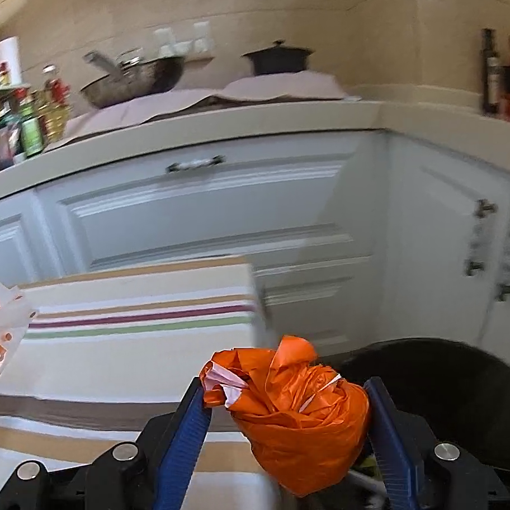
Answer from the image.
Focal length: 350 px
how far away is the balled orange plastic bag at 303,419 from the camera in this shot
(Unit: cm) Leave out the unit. 9.0
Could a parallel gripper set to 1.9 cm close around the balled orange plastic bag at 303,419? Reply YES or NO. NO.
